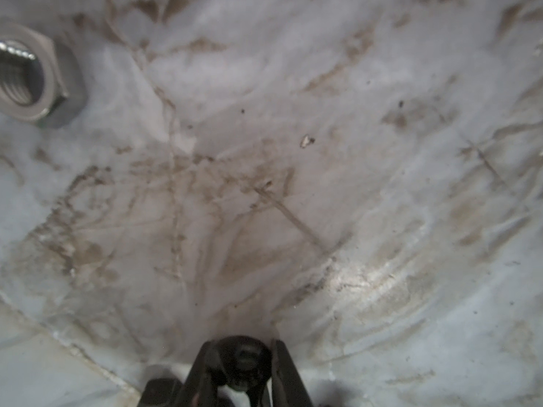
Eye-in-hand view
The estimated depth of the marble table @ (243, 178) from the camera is 3.1 inches.
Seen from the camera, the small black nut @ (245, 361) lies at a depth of 3.4 inches.
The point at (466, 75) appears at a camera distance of 3.0 inches.
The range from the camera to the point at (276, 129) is 3.0 inches.
